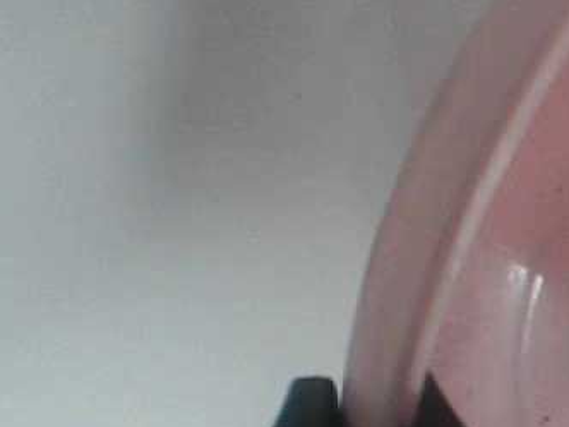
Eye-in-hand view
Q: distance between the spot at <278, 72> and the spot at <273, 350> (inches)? Straight line: 2.8 inches.
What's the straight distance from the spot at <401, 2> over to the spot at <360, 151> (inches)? Close to 1.5 inches.
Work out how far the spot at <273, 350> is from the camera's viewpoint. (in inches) 8.7 inches, roughly.
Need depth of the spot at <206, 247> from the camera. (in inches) That's 8.2 inches.
